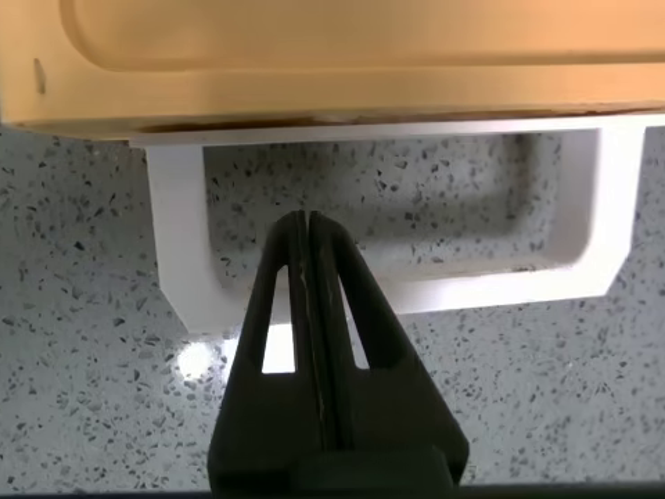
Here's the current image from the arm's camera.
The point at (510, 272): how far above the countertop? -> 1.6 inches.
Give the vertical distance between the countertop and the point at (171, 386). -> 0.0 inches.
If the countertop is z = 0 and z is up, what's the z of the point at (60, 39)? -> 3.1 inches.
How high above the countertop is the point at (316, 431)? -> 3.9 inches.
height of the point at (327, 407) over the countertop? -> 3.7 inches.
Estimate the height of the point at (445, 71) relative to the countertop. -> 3.1 inches.
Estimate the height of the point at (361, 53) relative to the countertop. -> 3.0 inches.
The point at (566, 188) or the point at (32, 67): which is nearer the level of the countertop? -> The point at (566, 188).
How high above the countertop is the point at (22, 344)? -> 0.0 inches.
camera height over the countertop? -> 6.5 inches.
